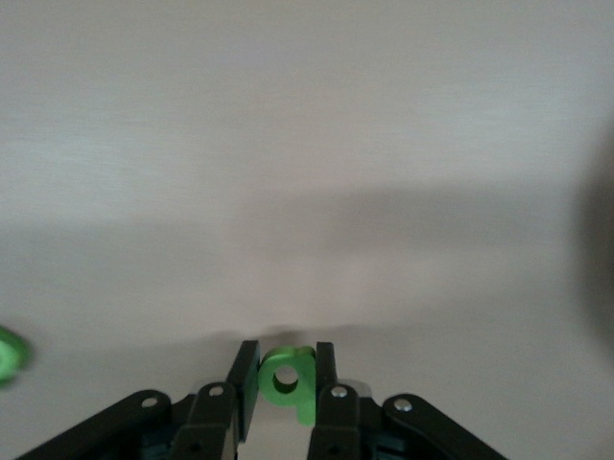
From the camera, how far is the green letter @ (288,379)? 0.172 metres.
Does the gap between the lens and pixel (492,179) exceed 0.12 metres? Yes.
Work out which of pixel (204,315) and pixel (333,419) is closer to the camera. Pixel (333,419).
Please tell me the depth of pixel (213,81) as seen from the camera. 0.161 metres.
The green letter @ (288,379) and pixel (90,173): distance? 0.128 metres.
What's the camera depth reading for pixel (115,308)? 0.170 metres.
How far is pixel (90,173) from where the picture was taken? 0.163 metres.
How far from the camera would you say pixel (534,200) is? 0.174 metres.
